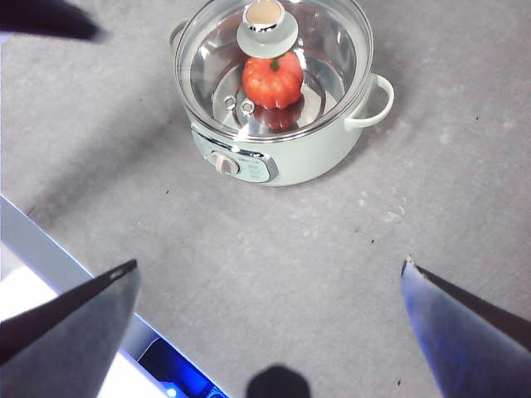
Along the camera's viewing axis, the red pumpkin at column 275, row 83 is 474 millimetres out.
